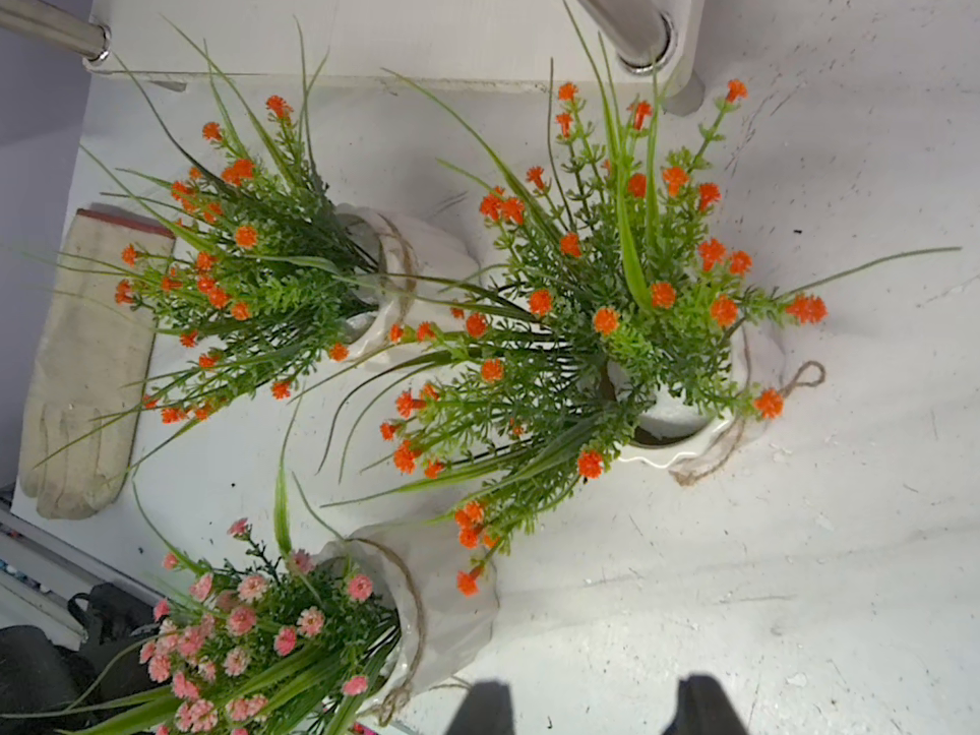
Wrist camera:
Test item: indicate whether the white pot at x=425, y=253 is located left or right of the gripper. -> Left
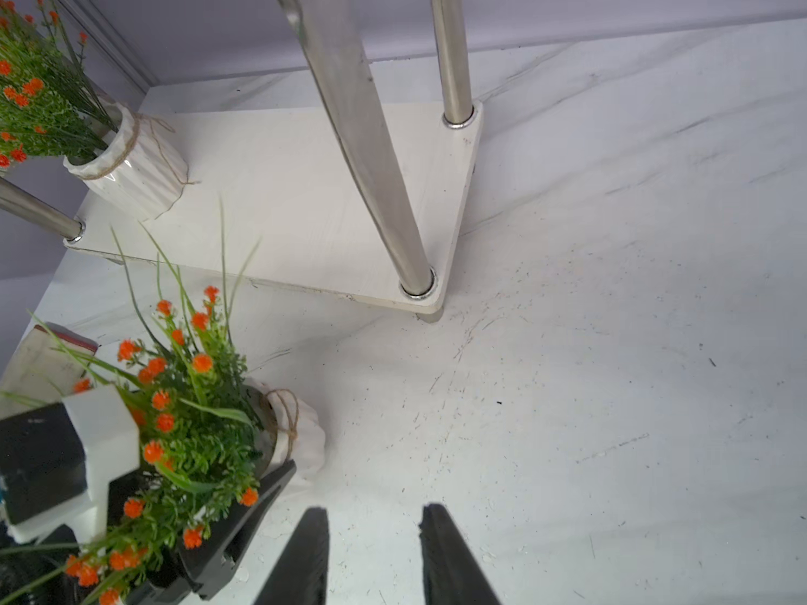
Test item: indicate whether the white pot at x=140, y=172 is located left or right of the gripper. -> Left
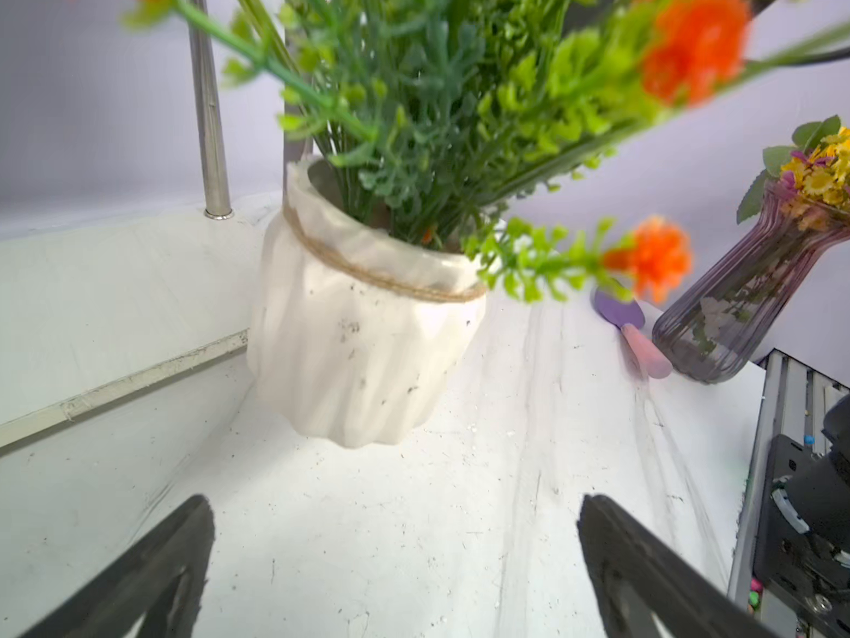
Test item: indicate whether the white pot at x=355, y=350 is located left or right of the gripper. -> Left
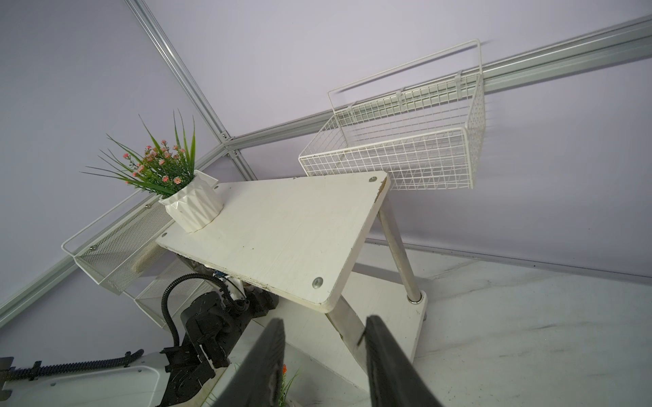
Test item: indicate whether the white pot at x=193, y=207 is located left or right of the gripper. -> Left
